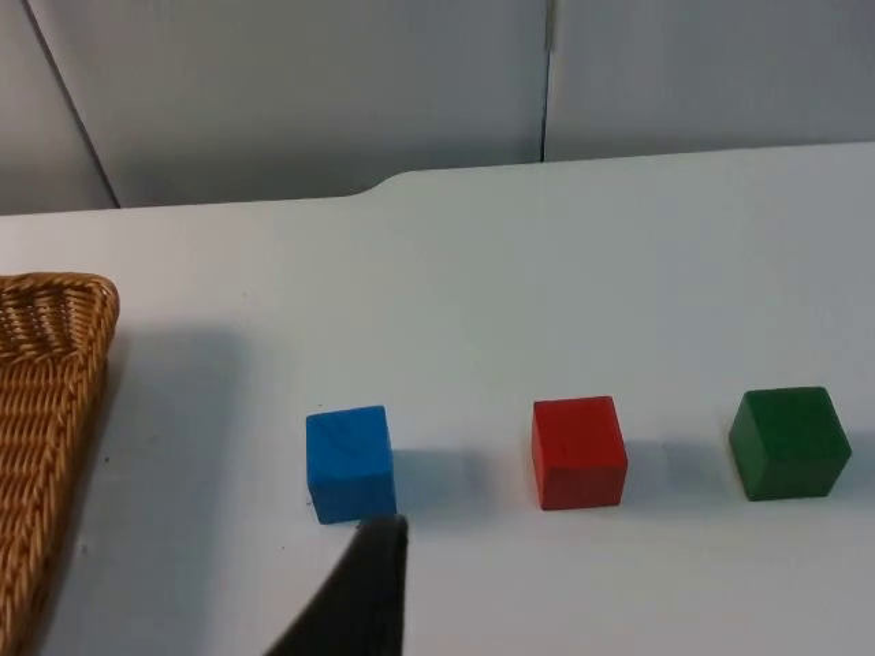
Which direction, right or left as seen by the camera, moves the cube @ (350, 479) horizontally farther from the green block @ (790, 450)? left
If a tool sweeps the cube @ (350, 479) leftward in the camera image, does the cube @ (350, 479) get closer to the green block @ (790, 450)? no
